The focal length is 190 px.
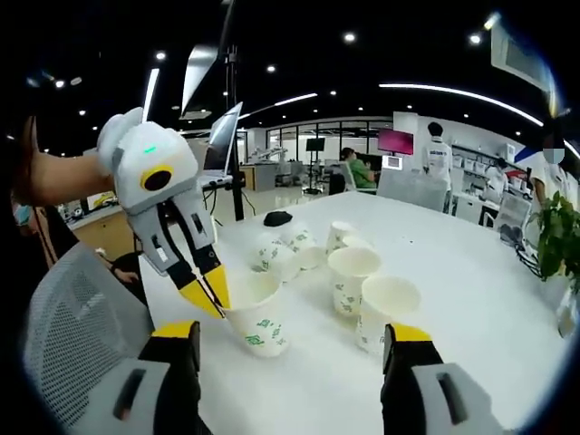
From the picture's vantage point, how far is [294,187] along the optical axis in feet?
17.67

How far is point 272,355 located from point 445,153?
8.281ft

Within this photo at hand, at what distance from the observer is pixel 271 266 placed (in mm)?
326

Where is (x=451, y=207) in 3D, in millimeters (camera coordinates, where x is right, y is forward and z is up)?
(2133, 1850, 330)

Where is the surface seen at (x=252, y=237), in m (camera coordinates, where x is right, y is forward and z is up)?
(-0.107, 0.521, -0.014)

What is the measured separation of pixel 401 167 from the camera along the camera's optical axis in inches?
101.44

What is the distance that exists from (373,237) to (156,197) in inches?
20.81

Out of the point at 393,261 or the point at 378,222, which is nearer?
the point at 393,261

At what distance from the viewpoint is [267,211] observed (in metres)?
3.26

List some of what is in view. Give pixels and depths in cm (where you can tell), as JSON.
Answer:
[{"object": "white bench", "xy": [471, 299]}, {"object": "held paper cup", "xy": [256, 314], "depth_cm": 15.9}]

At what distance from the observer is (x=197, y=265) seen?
0.17 metres

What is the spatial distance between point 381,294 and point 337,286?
6.7 centimetres

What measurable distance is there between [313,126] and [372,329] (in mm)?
6001

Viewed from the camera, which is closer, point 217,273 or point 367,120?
point 217,273

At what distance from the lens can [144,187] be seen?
0.11 m

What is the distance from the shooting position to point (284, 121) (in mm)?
5270

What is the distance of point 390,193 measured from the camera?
103.8 cm

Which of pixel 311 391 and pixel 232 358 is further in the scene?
pixel 232 358
